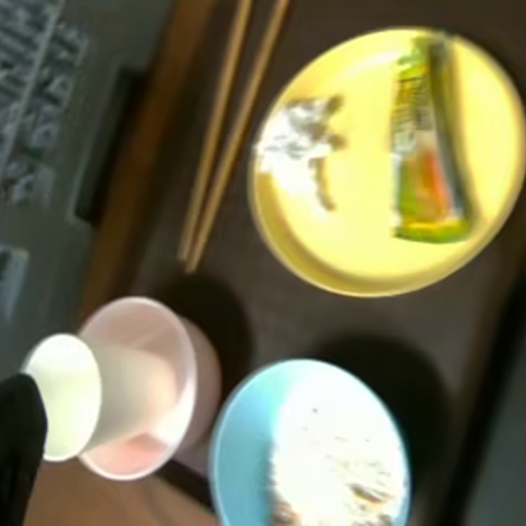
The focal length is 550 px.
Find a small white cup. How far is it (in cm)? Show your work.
Position in the image: (80, 391)
Edge pixels: (90, 340), (116, 440)
Apparent span = sqrt((116 - 90)^2 + (440 - 340)^2) = 103 px
Actual span ≈ 6.4 cm
Distance from the camera = focal length * actual span / apparent span = 550 * 6.4 / 103 = 34.2 cm
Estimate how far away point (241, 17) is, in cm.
46.2
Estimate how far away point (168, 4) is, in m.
0.52
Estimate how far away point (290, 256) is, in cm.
37.4
